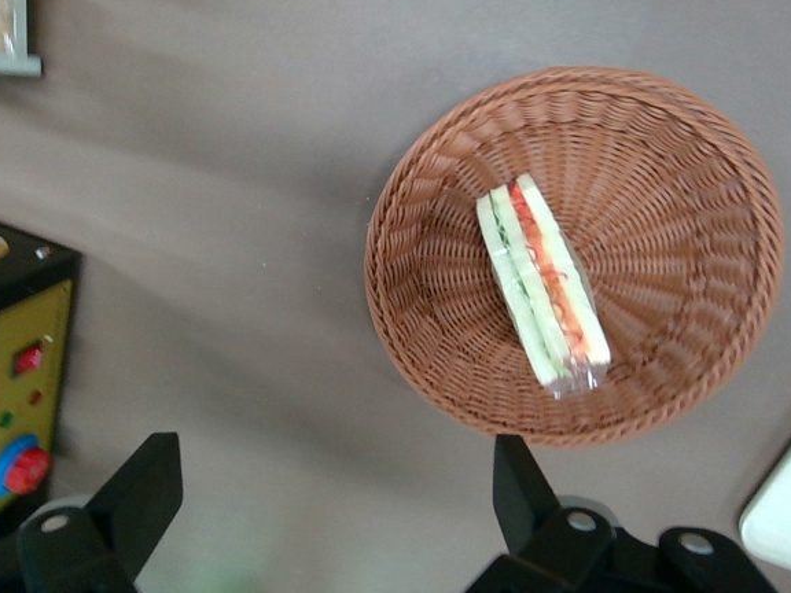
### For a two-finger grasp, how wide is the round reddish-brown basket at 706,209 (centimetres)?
29.1 centimetres

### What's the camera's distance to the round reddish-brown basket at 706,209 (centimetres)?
39.6 centimetres

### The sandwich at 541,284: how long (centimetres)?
15.6 centimetres

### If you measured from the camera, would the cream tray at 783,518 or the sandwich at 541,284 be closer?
the sandwich

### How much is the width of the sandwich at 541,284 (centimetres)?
5.2 centimetres

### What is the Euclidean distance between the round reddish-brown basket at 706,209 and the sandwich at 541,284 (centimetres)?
15.1 centimetres

